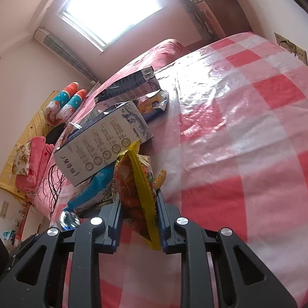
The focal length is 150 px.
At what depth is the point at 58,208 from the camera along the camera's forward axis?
11.75 inches

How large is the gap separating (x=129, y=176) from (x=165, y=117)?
140 millimetres

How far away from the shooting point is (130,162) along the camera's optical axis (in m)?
0.097

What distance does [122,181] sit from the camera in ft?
0.326

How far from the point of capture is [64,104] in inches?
67.39

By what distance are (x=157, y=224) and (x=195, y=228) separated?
3.1cm

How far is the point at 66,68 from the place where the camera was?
89.34 inches

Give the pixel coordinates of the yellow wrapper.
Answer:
(141,187)

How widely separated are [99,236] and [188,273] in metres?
0.050

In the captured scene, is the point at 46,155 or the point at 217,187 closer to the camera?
the point at 217,187

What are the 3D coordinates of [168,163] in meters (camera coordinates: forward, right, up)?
(0.164, 0.016, -0.010)

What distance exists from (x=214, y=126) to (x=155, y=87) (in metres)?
0.161

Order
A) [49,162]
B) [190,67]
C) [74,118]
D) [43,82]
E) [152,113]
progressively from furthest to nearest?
[43,82], [74,118], [49,162], [190,67], [152,113]

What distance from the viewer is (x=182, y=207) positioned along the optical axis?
0.124m

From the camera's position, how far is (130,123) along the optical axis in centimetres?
17.5

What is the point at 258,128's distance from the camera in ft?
0.370

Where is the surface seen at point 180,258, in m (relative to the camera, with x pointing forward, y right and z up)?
(0.096, 0.023, -0.084)

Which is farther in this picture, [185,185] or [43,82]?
[43,82]
